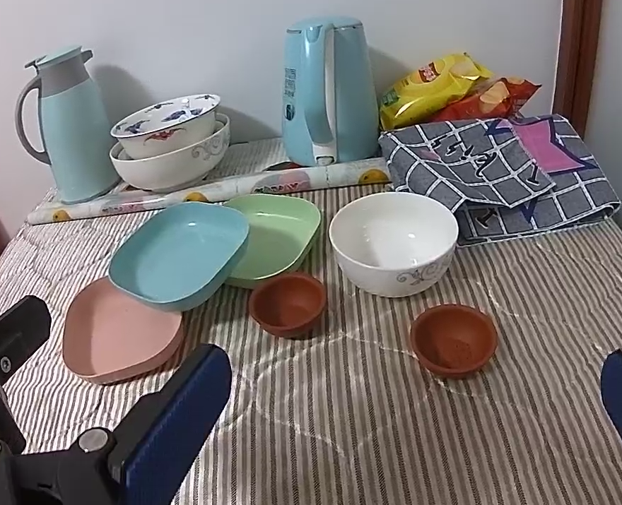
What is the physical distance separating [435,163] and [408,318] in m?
0.20

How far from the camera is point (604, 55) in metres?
0.55

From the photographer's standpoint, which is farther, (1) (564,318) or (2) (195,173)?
(2) (195,173)

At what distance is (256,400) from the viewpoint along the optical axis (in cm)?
35.4

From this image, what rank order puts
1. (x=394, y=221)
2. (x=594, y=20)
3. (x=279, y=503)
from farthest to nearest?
(x=594, y=20) → (x=394, y=221) → (x=279, y=503)

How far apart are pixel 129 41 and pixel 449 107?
551 mm

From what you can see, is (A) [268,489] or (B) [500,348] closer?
(A) [268,489]

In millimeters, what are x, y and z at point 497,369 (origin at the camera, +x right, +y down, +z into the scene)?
(153, 102, 335)

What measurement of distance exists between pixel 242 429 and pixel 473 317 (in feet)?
0.71

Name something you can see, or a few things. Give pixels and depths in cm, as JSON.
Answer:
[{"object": "pink plate", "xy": [119, 334], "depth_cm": 42.8}, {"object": "green plate", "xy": [278, 239], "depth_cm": 51.8}, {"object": "blue plate", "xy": [179, 256], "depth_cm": 45.8}, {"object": "white bowl", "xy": [394, 249], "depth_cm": 45.0}]

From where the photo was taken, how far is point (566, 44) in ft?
1.98

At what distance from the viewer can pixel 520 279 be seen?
0.41m

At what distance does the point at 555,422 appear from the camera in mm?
284

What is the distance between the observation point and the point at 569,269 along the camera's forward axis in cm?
40.4

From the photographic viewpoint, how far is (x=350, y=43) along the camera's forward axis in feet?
1.74

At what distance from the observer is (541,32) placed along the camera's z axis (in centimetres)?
61.4

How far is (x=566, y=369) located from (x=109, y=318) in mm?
462

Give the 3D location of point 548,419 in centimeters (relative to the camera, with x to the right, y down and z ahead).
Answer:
(17.9, 13.7, 28.8)
